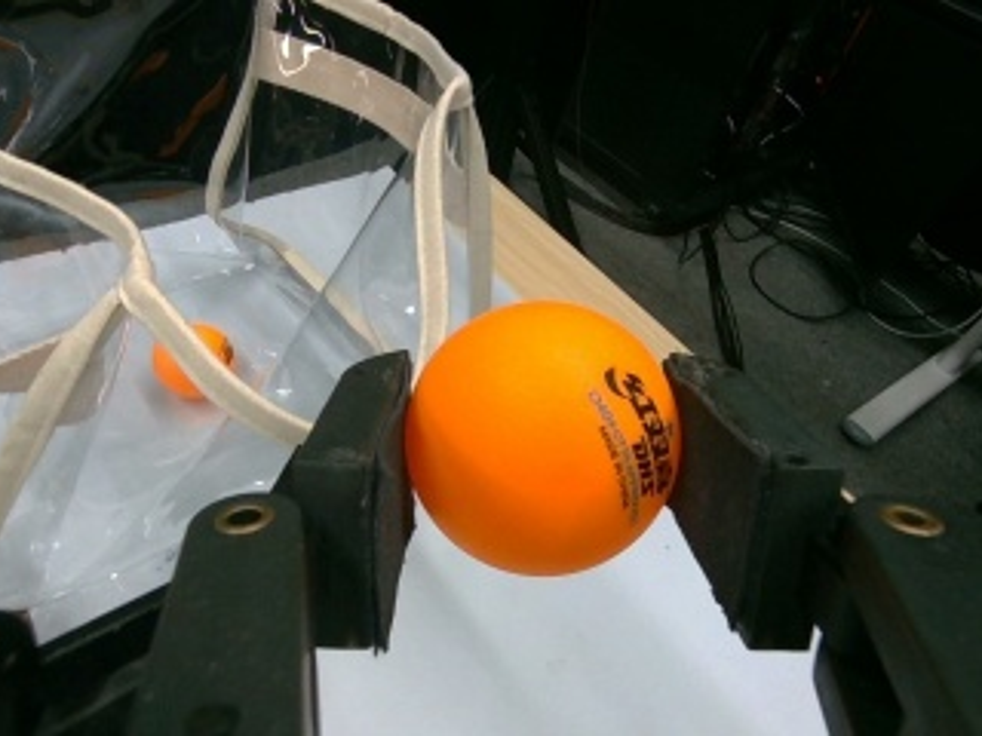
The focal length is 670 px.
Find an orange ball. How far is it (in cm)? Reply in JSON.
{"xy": [541, 424], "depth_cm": 8.1}
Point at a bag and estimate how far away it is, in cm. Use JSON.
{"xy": [283, 216], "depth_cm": 48.7}
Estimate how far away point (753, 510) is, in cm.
7.3
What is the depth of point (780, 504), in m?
0.071
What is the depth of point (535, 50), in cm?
141.4
